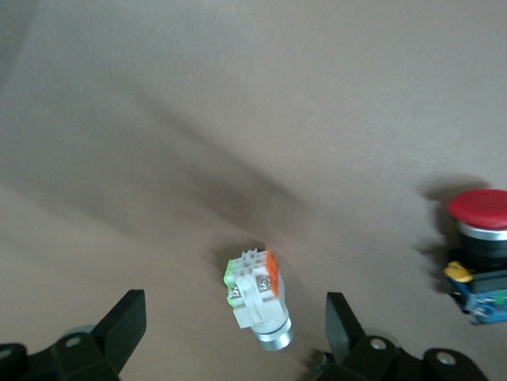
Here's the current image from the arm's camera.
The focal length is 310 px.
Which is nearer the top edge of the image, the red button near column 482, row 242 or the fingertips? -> The red button near column 482, row 242.
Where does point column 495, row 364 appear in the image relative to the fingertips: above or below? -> Below.
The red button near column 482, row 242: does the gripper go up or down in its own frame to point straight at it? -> Up.
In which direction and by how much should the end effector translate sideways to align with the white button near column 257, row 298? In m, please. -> Right by 0.011 metres.
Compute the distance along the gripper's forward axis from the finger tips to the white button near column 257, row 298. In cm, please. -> 2.1 centimetres.
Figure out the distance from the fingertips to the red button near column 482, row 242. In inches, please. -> 5.6 inches.
